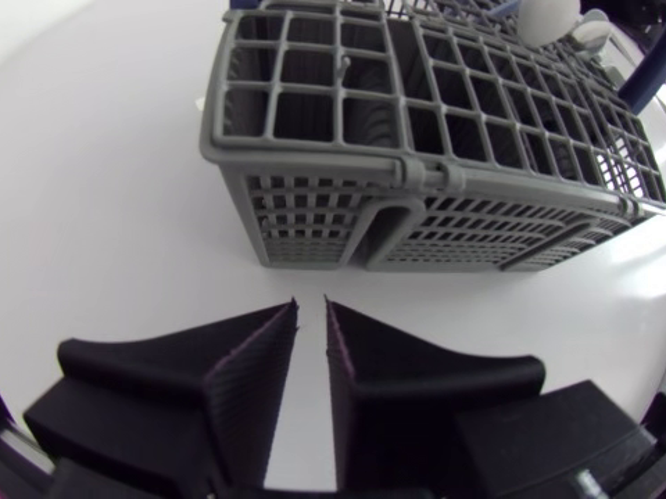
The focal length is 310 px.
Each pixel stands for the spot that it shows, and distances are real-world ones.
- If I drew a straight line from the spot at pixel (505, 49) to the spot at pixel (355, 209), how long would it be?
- Taking depth into account, the spot at pixel (505, 49) and the spot at pixel (355, 209) are 9.9 cm apart.
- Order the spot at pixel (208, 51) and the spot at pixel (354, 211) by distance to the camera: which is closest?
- Between the spot at pixel (208, 51) and the spot at pixel (354, 211), the one closer to the camera is the spot at pixel (354, 211).
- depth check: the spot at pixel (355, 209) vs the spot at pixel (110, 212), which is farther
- As for the spot at pixel (355, 209) and the spot at pixel (110, 212), the farther away is the spot at pixel (110, 212).
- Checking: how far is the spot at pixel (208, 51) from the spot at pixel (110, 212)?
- The estimated distance from the spot at pixel (110, 212) to the spot at pixel (208, 51) is 17.6 cm.
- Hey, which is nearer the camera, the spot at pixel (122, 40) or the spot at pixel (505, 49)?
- Measured from the camera, the closer of the spot at pixel (122, 40) and the spot at pixel (505, 49) is the spot at pixel (505, 49).
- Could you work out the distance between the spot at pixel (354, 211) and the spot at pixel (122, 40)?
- From the spot at pixel (354, 211) to the spot at pixel (122, 40) it is 35.3 cm.
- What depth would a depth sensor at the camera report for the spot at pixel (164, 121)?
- Relative to the camera, the spot at pixel (164, 121) sits at a depth of 20.9 cm.
